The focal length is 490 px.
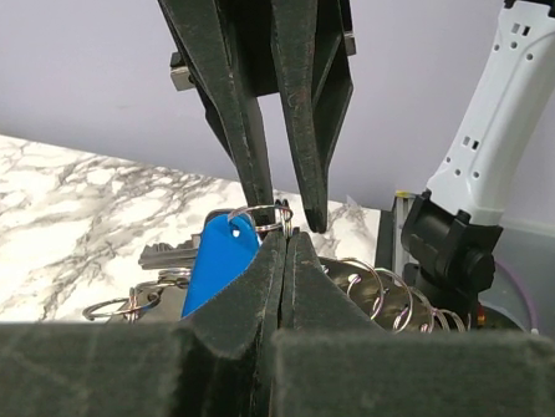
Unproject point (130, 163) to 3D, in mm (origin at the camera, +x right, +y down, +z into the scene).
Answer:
(-243, -75, 819)

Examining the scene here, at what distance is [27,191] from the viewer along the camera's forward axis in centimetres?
70.9

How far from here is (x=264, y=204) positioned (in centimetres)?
15.6

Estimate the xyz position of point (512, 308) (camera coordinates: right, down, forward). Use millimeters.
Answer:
(282, 120, 572)

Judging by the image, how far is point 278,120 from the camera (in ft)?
2.57

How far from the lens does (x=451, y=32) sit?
66.5 cm

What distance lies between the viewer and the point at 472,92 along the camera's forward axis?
2.284ft

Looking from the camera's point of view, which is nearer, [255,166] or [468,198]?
[255,166]

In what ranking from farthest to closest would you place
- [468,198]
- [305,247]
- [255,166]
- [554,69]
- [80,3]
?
[80,3]
[468,198]
[554,69]
[255,166]
[305,247]

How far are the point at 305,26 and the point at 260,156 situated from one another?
4.4 centimetres

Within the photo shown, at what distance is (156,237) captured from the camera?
2.089ft

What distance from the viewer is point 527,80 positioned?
387mm

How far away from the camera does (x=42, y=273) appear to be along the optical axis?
555 mm

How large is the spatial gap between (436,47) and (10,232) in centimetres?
61.6

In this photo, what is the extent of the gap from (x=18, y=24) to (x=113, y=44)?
0.566 ft

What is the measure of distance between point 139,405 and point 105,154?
91.5 centimetres

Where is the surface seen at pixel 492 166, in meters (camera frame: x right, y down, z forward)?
(0.192, -0.038, 0.421)

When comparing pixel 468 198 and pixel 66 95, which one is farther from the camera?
pixel 66 95

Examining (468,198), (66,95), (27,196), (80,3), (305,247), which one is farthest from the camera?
(66,95)

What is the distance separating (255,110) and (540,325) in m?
0.51

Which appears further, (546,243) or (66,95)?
(66,95)

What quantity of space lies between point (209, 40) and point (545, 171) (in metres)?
0.71

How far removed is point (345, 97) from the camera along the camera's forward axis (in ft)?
0.64
